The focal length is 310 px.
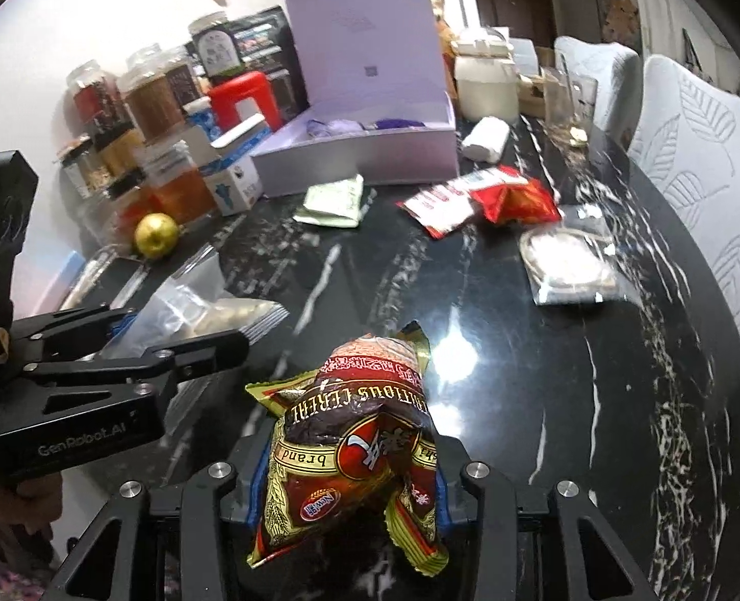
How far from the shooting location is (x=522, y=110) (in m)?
0.45

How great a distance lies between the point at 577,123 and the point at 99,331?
0.55 meters

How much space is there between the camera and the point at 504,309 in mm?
179

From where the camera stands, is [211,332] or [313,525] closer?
[313,525]

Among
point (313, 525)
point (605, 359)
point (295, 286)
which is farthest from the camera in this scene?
point (295, 286)

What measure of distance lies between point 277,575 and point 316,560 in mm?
22

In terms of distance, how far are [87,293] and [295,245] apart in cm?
29.7

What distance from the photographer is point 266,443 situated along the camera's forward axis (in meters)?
0.09

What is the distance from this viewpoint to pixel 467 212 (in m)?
0.24

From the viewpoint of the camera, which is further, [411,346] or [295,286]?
[295,286]

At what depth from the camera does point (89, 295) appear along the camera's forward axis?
0.28m

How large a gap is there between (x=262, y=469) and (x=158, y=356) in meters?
0.06

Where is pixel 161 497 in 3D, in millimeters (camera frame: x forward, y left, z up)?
(58, 55, -52)

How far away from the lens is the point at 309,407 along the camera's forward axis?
88mm

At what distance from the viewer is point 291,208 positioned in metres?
0.31

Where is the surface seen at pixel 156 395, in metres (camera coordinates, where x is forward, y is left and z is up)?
(0.079, 0.067, -0.029)

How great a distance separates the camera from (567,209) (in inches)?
8.93

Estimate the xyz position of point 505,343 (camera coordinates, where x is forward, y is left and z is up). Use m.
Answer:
(0.163, -0.076, -0.023)

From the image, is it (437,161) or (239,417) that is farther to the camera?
(437,161)

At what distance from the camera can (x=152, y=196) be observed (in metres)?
0.31

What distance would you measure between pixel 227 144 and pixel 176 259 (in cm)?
14.0

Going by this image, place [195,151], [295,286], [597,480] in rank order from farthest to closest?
[195,151], [295,286], [597,480]

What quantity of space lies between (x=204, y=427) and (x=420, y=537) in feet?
0.46
